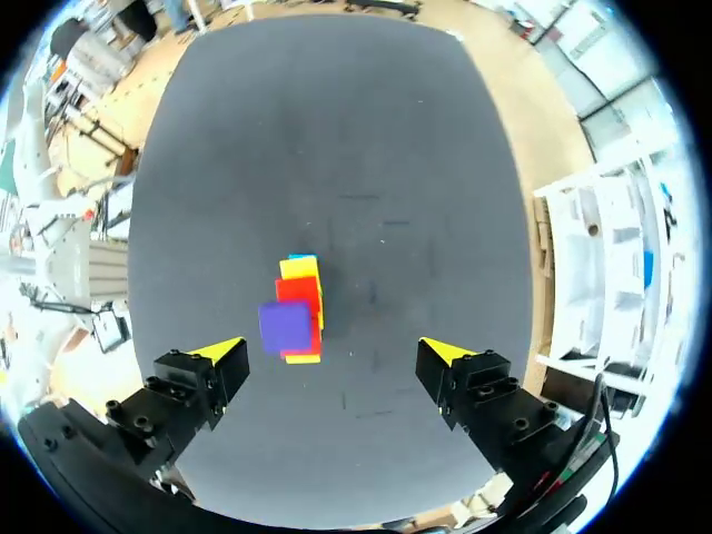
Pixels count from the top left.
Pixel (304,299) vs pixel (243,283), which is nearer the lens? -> pixel (304,299)
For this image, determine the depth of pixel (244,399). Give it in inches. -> 10.4
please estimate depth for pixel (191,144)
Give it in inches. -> 11.1
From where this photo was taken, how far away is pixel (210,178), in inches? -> 11.1
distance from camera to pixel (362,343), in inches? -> 11.1
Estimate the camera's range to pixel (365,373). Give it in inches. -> 11.0
